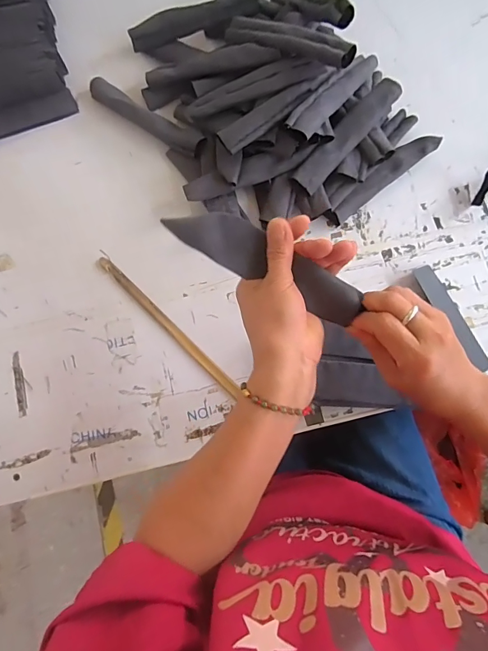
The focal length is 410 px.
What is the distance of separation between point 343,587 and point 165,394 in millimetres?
299

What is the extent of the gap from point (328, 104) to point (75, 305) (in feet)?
1.355

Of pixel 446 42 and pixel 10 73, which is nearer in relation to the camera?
pixel 10 73

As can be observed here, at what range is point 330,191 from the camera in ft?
1.774

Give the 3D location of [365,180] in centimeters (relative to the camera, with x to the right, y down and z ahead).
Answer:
(16.2, -19.3, 54.4)

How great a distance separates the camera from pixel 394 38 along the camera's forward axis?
0.617 m

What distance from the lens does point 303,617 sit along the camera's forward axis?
25.4 centimetres

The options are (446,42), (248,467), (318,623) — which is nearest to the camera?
(318,623)

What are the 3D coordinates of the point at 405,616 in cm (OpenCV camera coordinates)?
(10.3, 18.5, 25.8)

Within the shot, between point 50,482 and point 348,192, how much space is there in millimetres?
519

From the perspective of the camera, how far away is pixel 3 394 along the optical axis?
50.3 centimetres

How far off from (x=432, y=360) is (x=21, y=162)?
0.592m

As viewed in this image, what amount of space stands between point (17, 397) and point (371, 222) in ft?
1.675

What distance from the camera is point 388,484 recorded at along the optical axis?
51.9 cm

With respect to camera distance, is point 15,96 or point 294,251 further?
point 15,96

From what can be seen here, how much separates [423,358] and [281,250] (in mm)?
142

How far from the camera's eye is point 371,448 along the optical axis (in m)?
0.549

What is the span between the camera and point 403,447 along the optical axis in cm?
56.2

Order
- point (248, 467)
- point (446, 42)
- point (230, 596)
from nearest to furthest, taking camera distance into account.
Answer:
point (230, 596), point (248, 467), point (446, 42)

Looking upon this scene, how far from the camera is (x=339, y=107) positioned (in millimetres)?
530

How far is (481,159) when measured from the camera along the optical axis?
56.9cm

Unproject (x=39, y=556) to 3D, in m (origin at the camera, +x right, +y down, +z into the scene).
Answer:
(-0.595, 0.673, 1.183)

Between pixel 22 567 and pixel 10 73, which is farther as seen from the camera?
pixel 22 567
